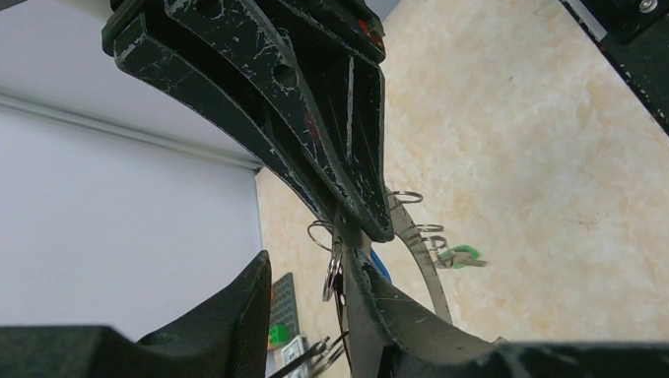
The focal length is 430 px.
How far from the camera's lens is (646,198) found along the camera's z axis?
1.266 ft

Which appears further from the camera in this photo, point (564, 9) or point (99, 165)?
point (99, 165)

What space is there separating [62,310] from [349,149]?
714 mm

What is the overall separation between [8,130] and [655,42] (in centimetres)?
99.5

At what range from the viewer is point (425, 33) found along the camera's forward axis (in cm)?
66.5

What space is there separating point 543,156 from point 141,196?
2.462 ft

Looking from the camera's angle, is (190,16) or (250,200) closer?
(190,16)

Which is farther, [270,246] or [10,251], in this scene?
[270,246]

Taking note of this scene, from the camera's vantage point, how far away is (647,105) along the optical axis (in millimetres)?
401

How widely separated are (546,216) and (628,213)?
0.240ft

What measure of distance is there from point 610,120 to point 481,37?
0.701 feet

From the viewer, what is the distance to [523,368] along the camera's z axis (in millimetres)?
36

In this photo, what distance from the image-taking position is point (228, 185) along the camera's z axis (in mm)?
1026

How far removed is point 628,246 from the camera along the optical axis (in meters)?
0.389

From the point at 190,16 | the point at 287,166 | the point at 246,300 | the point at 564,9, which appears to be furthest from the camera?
the point at 564,9

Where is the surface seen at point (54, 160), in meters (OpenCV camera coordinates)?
(-0.550, -0.056, 0.802)

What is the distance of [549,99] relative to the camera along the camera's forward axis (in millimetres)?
480

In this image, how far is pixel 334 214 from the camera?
174mm

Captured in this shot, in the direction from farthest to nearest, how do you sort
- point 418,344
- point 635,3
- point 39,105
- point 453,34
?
point 39,105 > point 453,34 > point 635,3 > point 418,344

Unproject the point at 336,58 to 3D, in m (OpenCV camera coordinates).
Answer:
(0.001, -0.054, 0.179)

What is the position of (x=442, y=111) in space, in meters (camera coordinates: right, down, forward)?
(0.149, -0.107, 0.602)

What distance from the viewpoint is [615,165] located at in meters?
0.412
